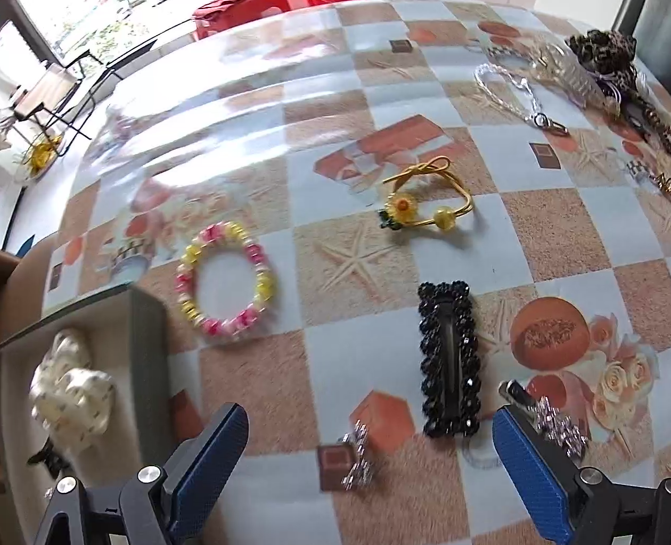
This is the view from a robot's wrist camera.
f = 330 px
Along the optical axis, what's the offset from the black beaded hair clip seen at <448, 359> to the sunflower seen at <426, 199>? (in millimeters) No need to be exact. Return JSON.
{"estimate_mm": 46}
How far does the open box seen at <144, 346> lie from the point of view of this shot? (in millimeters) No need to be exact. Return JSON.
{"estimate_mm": 158}
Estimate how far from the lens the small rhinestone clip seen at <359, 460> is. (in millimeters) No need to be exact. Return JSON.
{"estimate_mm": 142}
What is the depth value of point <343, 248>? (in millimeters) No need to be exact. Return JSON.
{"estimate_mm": 188}
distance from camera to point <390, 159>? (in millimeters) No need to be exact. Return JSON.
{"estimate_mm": 209}
